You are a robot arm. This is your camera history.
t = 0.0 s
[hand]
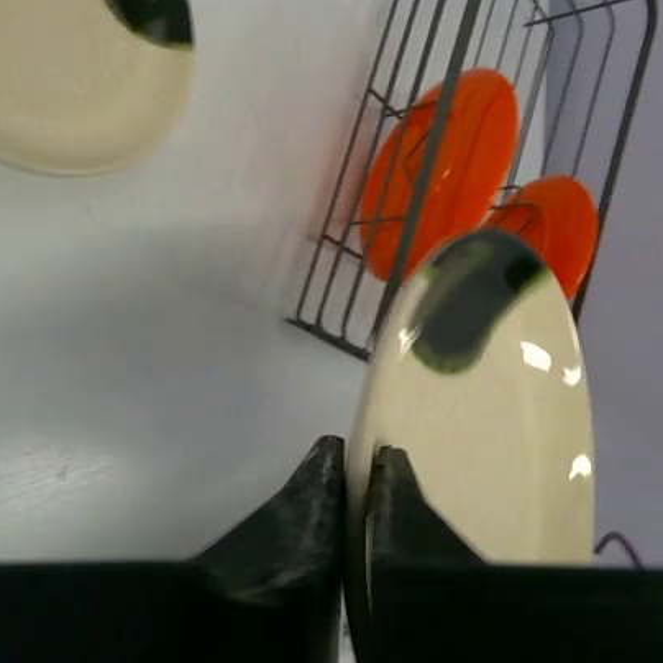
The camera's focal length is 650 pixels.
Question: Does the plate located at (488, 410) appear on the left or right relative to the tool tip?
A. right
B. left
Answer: A.

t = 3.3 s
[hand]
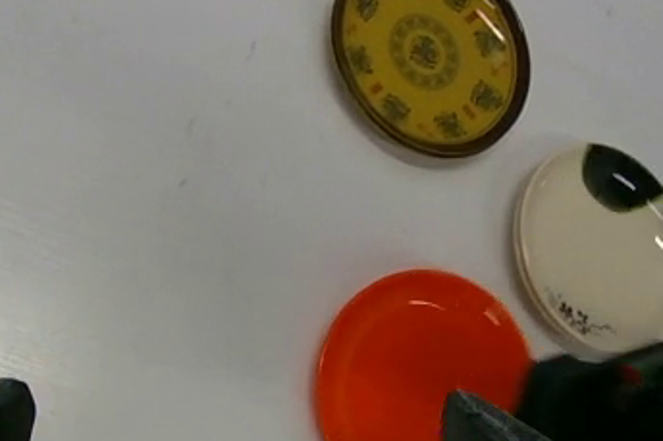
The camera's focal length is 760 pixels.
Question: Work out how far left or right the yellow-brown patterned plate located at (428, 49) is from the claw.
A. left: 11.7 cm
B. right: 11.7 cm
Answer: B.

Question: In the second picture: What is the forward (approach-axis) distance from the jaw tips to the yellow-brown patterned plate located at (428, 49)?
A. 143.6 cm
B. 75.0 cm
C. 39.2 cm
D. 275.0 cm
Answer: C.

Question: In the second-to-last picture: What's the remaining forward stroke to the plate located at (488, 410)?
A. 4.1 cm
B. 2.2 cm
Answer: A.

